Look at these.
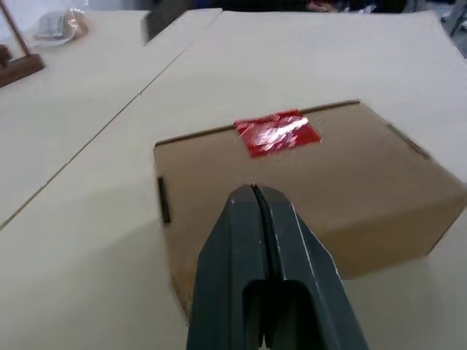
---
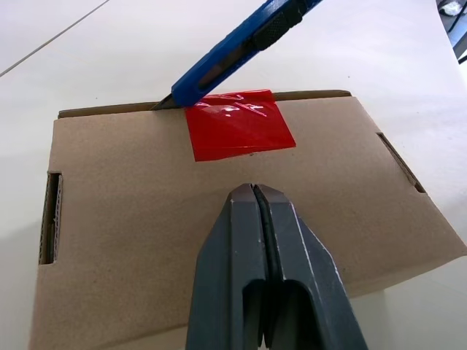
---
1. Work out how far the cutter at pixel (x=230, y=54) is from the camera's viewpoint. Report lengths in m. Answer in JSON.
{"answer_m": 0.118}
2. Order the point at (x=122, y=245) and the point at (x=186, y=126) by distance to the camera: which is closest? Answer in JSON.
{"answer": "point at (x=122, y=245)"}
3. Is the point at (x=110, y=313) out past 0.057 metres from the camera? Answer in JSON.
{"answer": true}
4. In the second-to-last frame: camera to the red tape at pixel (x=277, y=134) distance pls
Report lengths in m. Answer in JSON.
{"answer_m": 0.168}
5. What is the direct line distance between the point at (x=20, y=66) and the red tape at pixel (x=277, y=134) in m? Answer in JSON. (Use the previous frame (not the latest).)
{"answer_m": 0.464}
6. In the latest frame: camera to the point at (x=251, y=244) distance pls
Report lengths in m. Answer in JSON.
{"answer_m": 0.063}
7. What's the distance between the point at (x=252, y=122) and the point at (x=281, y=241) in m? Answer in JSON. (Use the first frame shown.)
{"answer_m": 0.124}
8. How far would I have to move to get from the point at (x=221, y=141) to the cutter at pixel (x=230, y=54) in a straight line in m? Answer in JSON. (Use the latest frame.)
{"answer_m": 0.036}
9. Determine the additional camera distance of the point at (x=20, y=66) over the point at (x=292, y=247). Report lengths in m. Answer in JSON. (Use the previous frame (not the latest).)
{"answer_m": 0.371}
